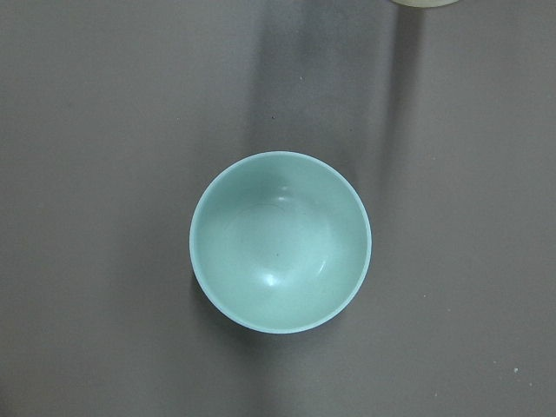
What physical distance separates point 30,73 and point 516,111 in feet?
1.444

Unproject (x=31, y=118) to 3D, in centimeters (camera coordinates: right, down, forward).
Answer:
(-22.2, -8.0, 35.9)

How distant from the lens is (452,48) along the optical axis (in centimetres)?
36.6

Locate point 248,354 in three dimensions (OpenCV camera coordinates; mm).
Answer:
(-27, 127, 347)

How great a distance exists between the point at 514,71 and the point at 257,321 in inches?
12.49

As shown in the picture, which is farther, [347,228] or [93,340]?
[93,340]

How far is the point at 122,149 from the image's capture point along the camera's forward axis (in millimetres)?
358

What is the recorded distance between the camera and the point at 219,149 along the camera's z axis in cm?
35.9

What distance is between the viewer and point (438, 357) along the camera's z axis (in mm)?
347

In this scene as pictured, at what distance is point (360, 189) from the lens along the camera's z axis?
35.7 centimetres

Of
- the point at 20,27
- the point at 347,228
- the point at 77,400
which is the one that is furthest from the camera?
the point at 20,27

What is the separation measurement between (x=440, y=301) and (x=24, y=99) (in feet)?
1.346

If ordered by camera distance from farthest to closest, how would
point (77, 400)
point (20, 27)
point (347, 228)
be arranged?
point (20, 27) → point (77, 400) → point (347, 228)

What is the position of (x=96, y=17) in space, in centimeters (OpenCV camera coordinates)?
(-16.7, -17.3, 36.6)

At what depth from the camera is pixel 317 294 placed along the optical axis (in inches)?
12.79

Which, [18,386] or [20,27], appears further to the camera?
[20,27]

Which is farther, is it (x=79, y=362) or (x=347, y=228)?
(x=79, y=362)

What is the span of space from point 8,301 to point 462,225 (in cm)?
40.3

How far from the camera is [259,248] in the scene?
349mm

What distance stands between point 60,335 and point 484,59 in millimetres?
449

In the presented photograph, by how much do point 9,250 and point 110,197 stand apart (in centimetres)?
9.9

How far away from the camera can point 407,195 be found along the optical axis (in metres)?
0.357

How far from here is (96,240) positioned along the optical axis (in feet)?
1.155
